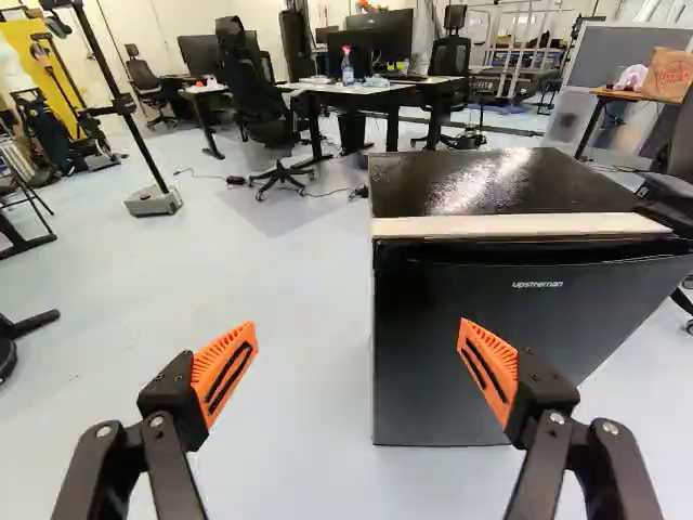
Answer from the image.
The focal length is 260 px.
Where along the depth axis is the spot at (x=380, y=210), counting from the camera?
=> Close to 0.43 m.
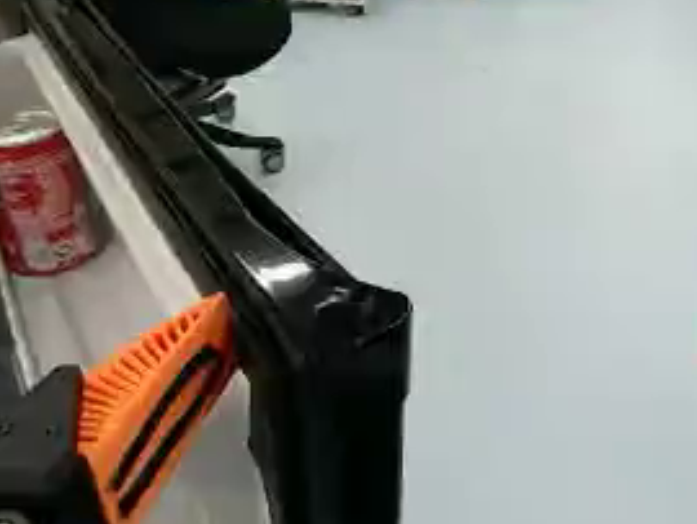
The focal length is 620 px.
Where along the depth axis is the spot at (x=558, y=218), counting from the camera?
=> Close to 1.60 m.
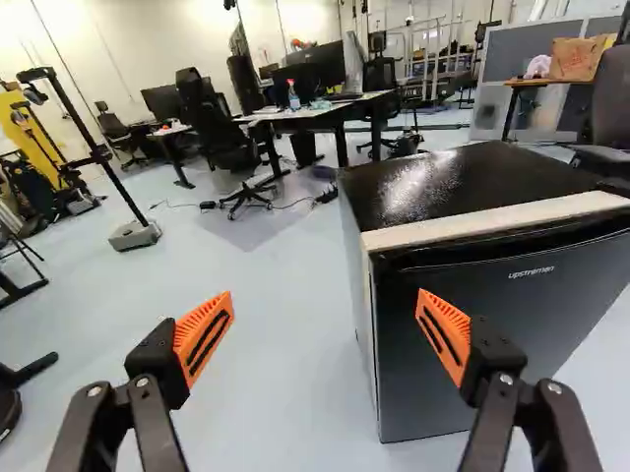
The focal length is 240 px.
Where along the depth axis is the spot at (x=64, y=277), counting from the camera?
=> Close to 1.97 m.
